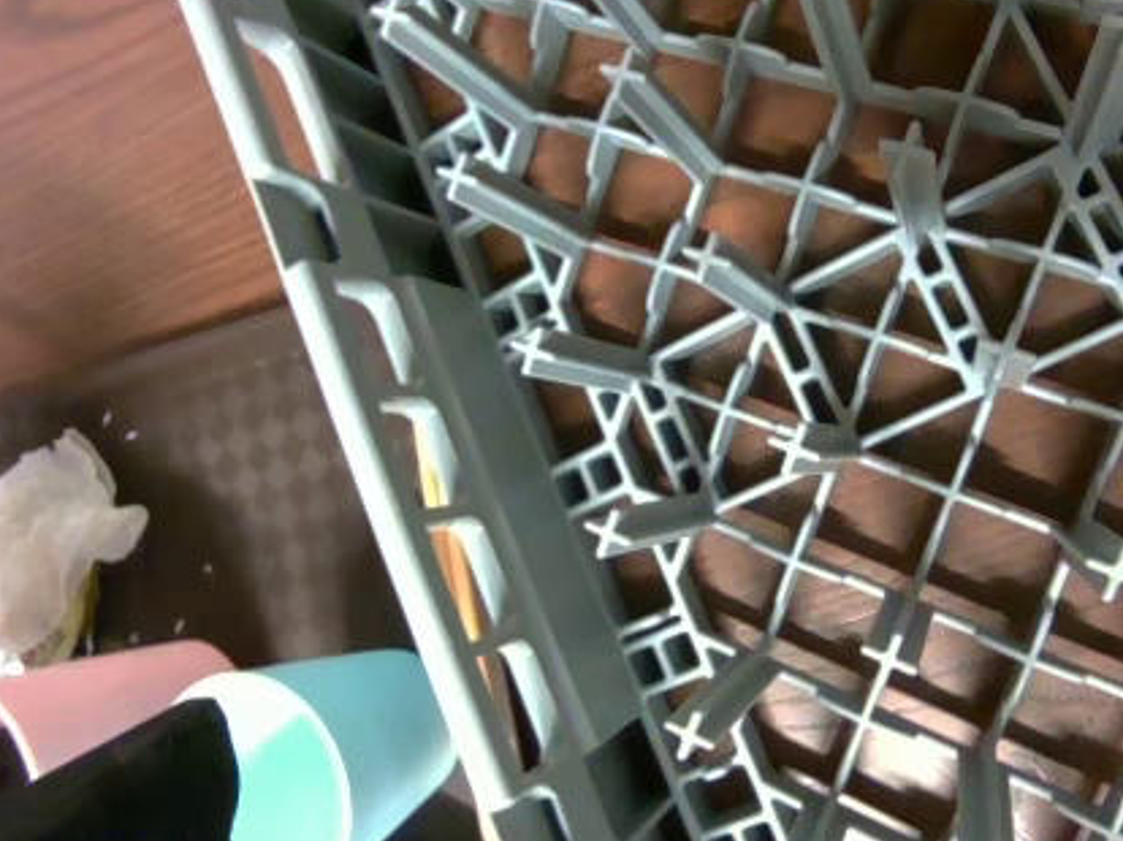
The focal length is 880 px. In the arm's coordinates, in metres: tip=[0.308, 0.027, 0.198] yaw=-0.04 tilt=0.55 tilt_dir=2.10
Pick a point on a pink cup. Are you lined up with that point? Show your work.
Pink cup: at (77, 703)
Where the gripper would land: (877, 573)
Offset right in the image ~ -0.265 m
Offset up in the image ~ -0.051 m
Image right, in the arm's axes = (cos(yaw), sin(yaw)) = (cos(-0.04), sin(-0.04)) = (0.999, -0.040)
Image up, in the arm's axes = (-sin(yaw), cos(yaw)) = (0.040, 0.999)
Move = offset right * image right + offset up * image up = -0.265 * (0.999, -0.040) + (-0.051) * (0.040, 0.999) = (-0.267, -0.040) m
New position = tip + move = (0.308, 0.027) + (-0.267, -0.040) = (0.041, -0.013) m
Length of the move = sqrt((-0.267)**2 + (-0.040)**2) = 0.270 m
Lined up (within 0.02 m)? 0.270 >= 0.02, so no
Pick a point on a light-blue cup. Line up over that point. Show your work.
Light-blue cup: at (337, 725)
Where the gripper would land: (877, 573)
Offset right in the image ~ -0.152 m
Offset up in the image ~ -0.045 m
Image right, in the arm's axes = (cos(yaw), sin(yaw)) = (cos(-0.04), sin(-0.04)) = (0.999, -0.040)
Image up, in the arm's axes = (-sin(yaw), cos(yaw)) = (0.040, 0.999)
Move = offset right * image right + offset up * image up = -0.152 * (0.999, -0.040) + (-0.045) * (0.040, 0.999) = (-0.154, -0.039) m
New position = tip + move = (0.308, 0.027) + (-0.154, -0.039) = (0.154, -0.012) m
Length of the move = sqrt((-0.154)**2 + (-0.039)**2) = 0.159 m
Lined up before moving (within 0.02 m)? 0.159 >= 0.02, so no
